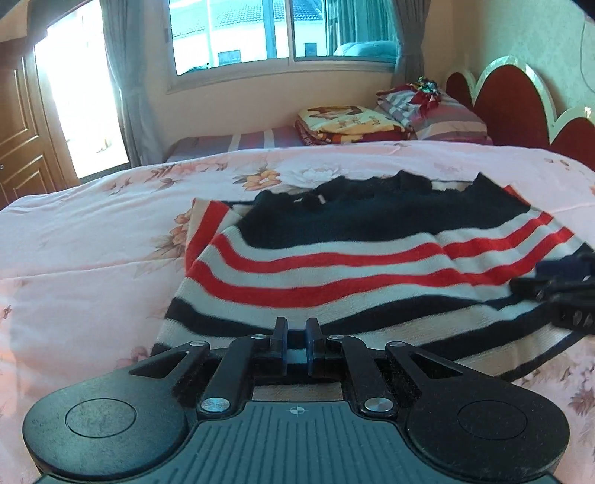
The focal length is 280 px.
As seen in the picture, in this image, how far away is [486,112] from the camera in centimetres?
124.0

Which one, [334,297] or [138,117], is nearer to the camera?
[334,297]

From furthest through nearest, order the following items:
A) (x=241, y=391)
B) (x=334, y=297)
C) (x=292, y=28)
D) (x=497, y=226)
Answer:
(x=292, y=28) → (x=497, y=226) → (x=334, y=297) → (x=241, y=391)

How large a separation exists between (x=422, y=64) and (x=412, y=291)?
6.691 ft

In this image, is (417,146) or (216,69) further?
(216,69)

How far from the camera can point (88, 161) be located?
260.4 centimetres

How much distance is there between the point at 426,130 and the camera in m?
1.151

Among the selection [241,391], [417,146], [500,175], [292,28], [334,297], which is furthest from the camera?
[292,28]

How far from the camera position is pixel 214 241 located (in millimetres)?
218

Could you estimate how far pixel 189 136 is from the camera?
1673mm

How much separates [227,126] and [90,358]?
1.802 meters

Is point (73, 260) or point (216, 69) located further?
point (216, 69)

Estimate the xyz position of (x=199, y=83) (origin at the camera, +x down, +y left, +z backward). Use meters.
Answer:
(-1.160, 0.657, -1.497)

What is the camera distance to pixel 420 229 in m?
0.248

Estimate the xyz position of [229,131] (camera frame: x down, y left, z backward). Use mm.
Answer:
(-853, 463, -1692)

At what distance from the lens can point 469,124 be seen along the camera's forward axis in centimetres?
110.2

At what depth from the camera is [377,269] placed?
0.667 ft

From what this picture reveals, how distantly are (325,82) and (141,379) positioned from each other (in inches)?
76.36

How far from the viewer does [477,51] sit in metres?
1.181

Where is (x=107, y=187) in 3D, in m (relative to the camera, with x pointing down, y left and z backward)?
(-0.139, 0.375, -0.440)

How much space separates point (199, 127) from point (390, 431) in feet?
6.468

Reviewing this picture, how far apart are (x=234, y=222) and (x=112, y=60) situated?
6.086 feet

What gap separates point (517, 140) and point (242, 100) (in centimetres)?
169.6
